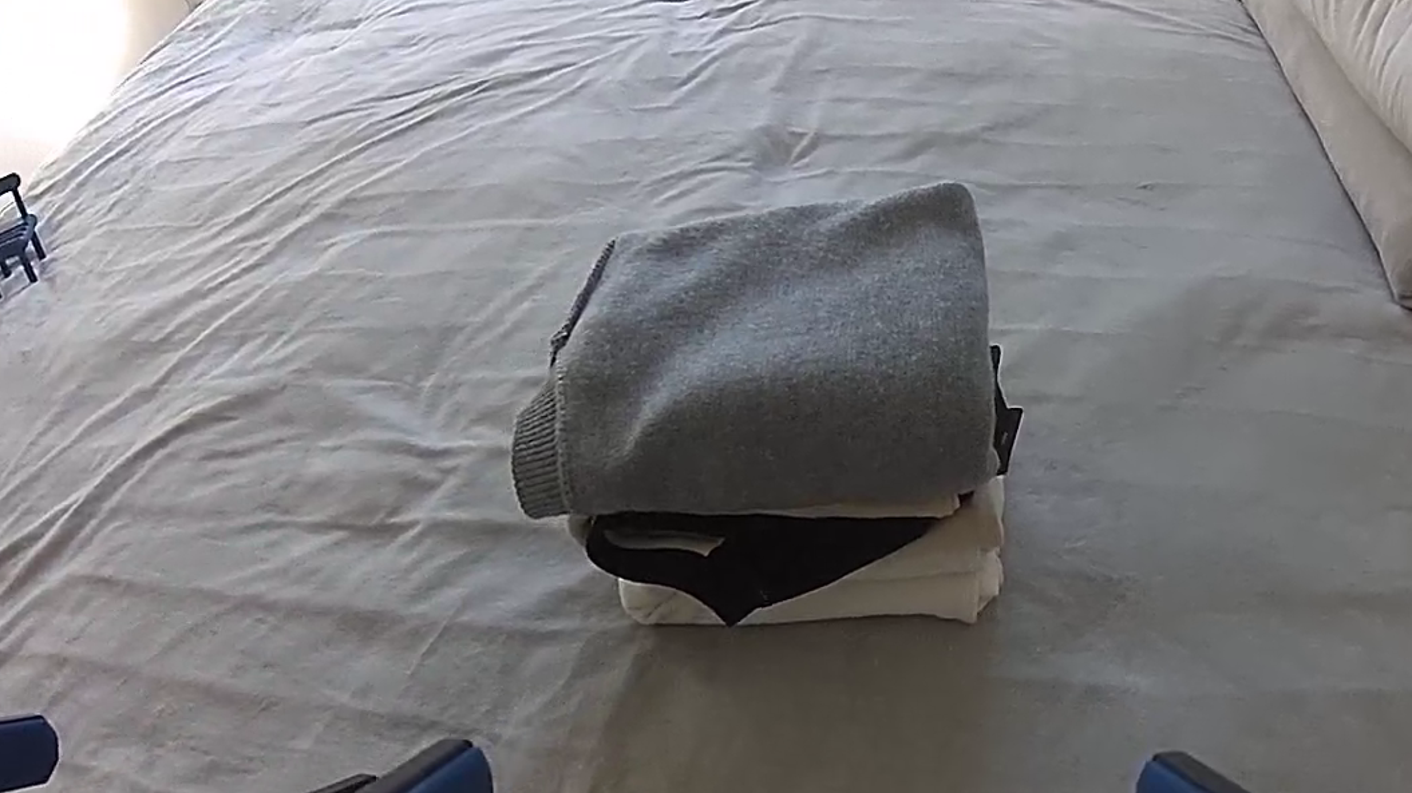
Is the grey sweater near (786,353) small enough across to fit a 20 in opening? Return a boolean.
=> true
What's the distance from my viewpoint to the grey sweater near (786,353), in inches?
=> 15.4 in
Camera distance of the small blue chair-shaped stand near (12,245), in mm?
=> 765 mm
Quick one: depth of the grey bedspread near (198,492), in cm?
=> 55.4 cm
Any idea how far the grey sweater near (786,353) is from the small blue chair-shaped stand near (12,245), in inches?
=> 36.9 in
